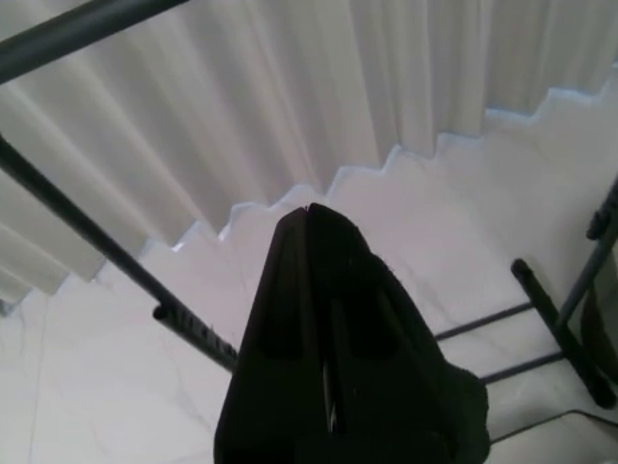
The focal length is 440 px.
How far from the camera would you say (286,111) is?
1.30m

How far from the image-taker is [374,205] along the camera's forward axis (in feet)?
4.96

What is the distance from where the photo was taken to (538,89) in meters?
1.47

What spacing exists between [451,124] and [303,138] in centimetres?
53.8

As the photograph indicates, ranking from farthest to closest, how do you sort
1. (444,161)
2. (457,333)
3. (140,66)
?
(444,161), (457,333), (140,66)

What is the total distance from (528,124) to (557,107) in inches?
4.37

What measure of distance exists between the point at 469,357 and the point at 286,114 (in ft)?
2.81

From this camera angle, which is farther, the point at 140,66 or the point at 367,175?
the point at 367,175

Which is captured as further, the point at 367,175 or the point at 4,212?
the point at 367,175

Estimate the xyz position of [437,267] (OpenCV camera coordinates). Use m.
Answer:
(0.385, 0.108, 1.341)

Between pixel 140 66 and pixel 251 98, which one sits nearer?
pixel 140 66

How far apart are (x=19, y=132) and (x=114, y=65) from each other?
1.076ft

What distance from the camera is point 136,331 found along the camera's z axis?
1442 millimetres

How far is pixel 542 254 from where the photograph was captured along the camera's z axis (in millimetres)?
1293

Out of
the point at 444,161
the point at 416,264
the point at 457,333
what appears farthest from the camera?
the point at 444,161

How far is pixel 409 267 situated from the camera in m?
1.36

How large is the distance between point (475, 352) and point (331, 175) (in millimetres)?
749

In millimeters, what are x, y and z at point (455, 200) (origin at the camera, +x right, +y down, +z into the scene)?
(471, -102, 1452)

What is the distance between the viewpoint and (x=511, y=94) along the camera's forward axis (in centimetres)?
151.7

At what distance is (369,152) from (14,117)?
1.08 meters

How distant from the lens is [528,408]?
1.09m

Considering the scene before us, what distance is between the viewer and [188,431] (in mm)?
1228

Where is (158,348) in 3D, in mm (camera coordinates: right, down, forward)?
(-496, 384, 1393)
